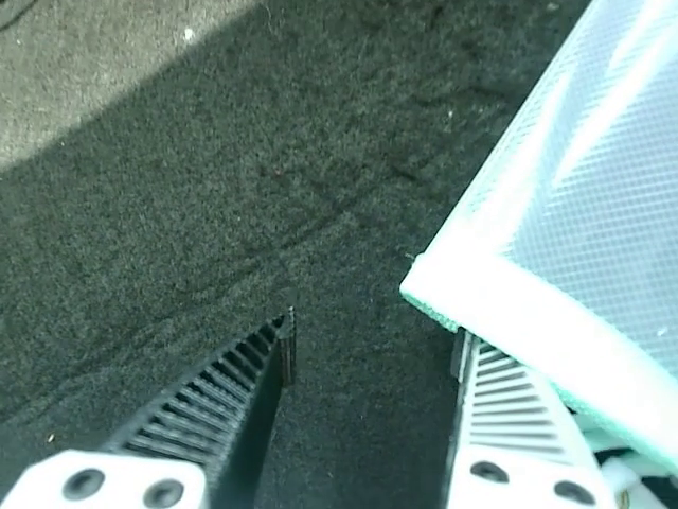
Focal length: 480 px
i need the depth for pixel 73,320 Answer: About 7.6 inches
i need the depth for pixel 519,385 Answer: About 3.8 inches
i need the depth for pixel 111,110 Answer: About 7.7 inches
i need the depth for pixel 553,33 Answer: About 6.0 inches
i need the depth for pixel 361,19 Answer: About 6.7 inches
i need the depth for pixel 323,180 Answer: About 6.7 inches
